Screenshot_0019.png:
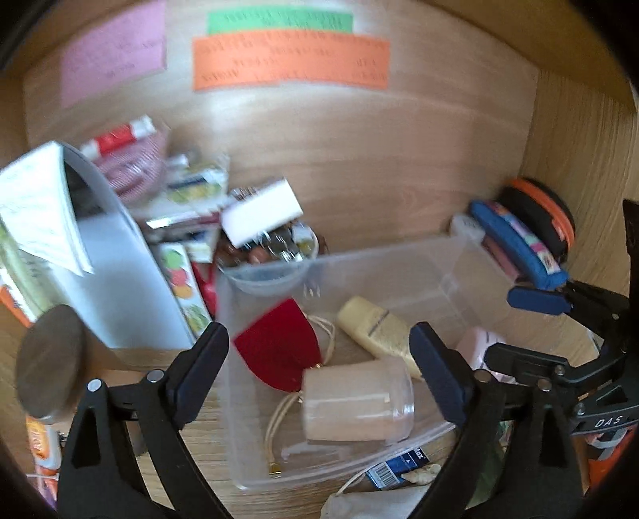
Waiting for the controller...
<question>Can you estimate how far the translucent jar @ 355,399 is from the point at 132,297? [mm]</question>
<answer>About 191 millimetres.</answer>
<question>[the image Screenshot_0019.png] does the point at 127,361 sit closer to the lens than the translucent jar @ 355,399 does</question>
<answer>No.</answer>
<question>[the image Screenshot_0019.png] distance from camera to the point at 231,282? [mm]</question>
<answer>About 194 millimetres.</answer>
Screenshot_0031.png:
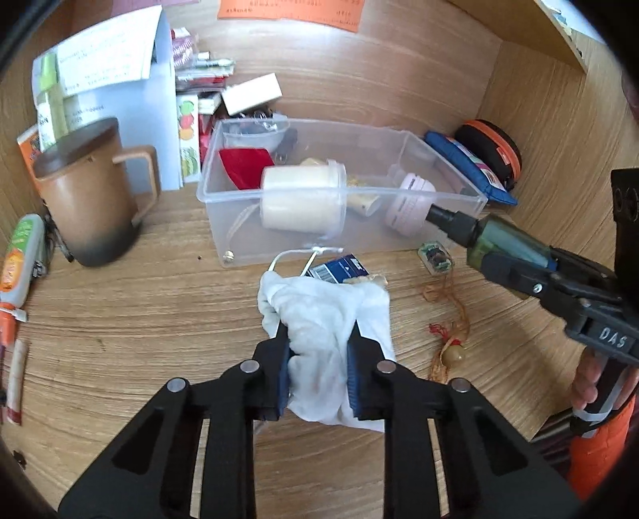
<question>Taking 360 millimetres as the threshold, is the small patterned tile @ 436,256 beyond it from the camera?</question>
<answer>No.</answer>
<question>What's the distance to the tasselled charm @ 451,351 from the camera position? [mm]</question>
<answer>About 154 millimetres.</answer>
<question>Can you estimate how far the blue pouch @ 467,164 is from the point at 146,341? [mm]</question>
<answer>About 475 millimetres.</answer>
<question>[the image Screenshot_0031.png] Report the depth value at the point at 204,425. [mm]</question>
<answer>About 110 millimetres.</answer>
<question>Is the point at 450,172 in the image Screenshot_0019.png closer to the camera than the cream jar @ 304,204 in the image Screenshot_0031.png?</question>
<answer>No.</answer>
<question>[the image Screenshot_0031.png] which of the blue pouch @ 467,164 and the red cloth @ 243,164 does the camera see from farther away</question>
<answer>The blue pouch.</answer>
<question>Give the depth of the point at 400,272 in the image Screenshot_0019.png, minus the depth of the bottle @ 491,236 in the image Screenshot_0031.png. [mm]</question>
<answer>120 millimetres.</answer>
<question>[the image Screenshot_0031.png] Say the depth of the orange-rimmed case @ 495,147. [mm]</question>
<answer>About 318 millimetres.</answer>
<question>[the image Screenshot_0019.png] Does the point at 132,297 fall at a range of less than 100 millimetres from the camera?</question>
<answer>No.</answer>
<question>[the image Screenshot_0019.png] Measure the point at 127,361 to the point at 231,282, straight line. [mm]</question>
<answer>About 160 millimetres.</answer>
